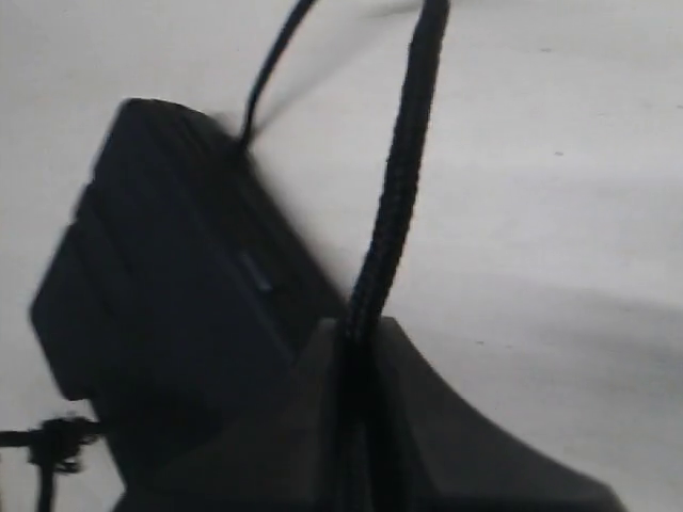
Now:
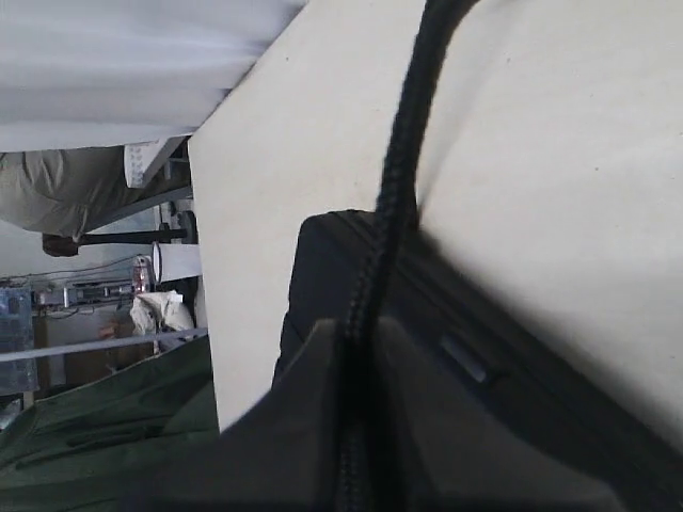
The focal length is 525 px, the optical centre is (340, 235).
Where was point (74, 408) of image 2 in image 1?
out of view
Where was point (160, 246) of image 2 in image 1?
out of view
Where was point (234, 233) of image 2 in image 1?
[21, 118]
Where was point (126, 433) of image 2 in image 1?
out of view
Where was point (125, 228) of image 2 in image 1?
out of view
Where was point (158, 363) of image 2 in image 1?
out of view
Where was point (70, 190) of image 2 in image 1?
out of view
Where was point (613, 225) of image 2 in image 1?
hidden
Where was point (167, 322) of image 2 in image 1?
out of view
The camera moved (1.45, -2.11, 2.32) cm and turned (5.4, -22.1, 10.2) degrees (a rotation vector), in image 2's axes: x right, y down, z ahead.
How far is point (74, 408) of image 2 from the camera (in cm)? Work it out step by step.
In image 1: out of view, so can't triangulate
Depth ~ 97.1 cm
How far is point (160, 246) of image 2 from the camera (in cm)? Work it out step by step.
In image 1: out of view, so can't triangulate
Depth ~ 341.7 cm
